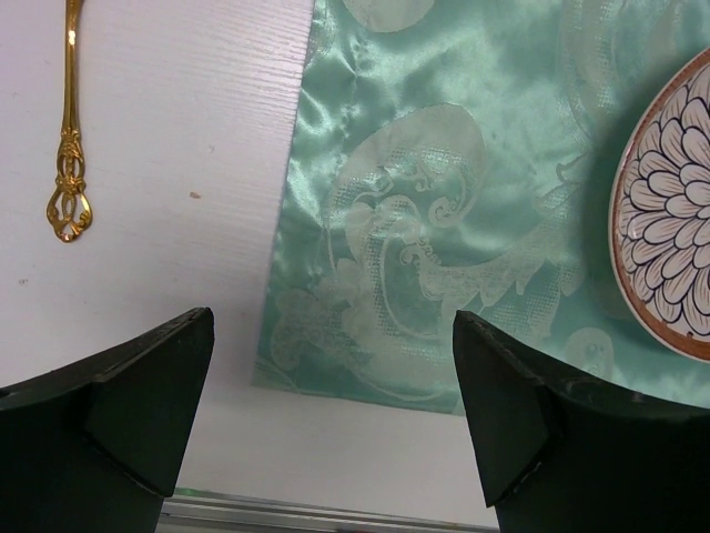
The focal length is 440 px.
The spot at pixel (x=625, y=304) has a depth from the camera of 29.7 centimeters.
Measured from the camera, the farther of the spot at pixel (x=569, y=82) and the spot at pixel (x=85, y=372) is the spot at pixel (x=569, y=82).
The distance from the camera to the spot at pixel (x=284, y=337) is 28.6 centimeters.
The distance from the camera to the spot at pixel (x=686, y=147) is 26.9 centimeters.
The real-world distance between the spot at pixel (x=550, y=248) and the spot at pixel (x=625, y=304) is approximately 7.1 centimeters.
The distance from the camera to the spot at pixel (x=550, y=248) is 28.3 centimeters.
The vector from the spot at pixel (x=569, y=82) to the spot at pixel (x=686, y=147) has a length of 8.6 centimeters.
